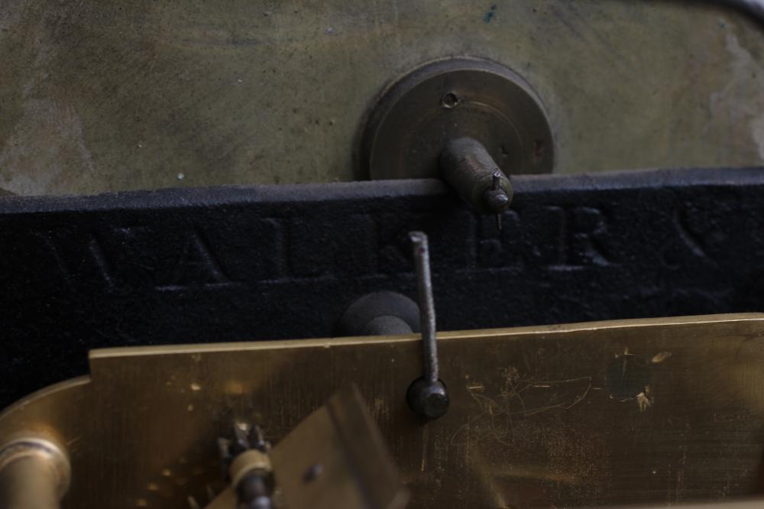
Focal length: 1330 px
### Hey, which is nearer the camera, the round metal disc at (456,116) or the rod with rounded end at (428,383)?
Comparing how far the round metal disc at (456,116) and the rod with rounded end at (428,383) are from the camera, the nearer is the rod with rounded end.

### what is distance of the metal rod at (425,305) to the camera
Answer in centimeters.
The z-distance from the camera to the metal rod at (425,305) is 18.1 cm.

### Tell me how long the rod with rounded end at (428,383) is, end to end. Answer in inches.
Measured along its longest side, the rod with rounded end at (428,383) is about 1.0 in.

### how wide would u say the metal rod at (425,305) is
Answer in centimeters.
In reality, the metal rod at (425,305) is 0.2 cm wide.

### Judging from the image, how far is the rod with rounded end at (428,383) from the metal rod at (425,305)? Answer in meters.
A straight line from the rod with rounded end at (428,383) to the metal rod at (425,305) would be 0.011 m long.

